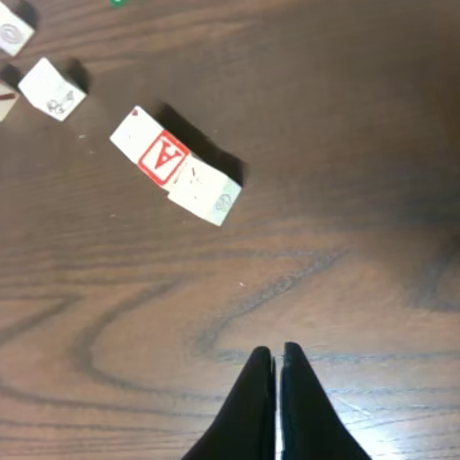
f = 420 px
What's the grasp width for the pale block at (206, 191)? 3.8 cm
